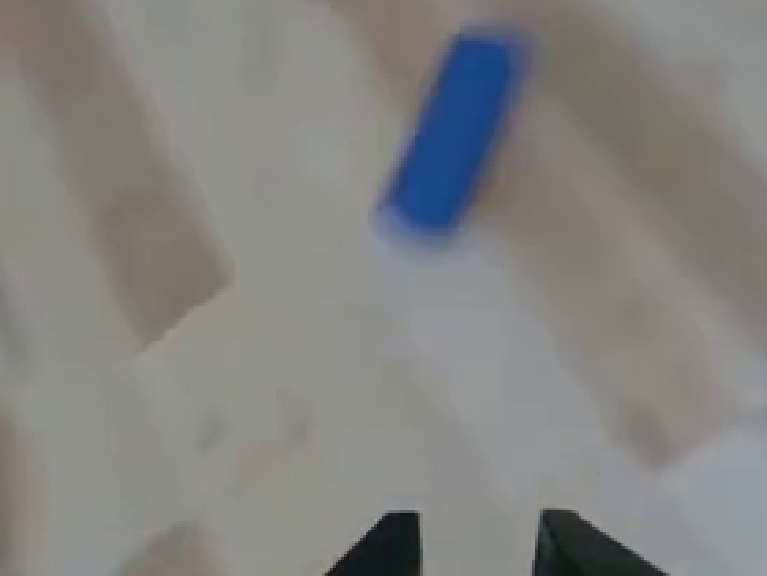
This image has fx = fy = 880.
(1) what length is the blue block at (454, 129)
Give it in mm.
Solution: about 84 mm
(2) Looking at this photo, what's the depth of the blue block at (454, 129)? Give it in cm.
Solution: about 31.3 cm
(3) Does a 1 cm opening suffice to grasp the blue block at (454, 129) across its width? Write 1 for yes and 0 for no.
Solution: 0
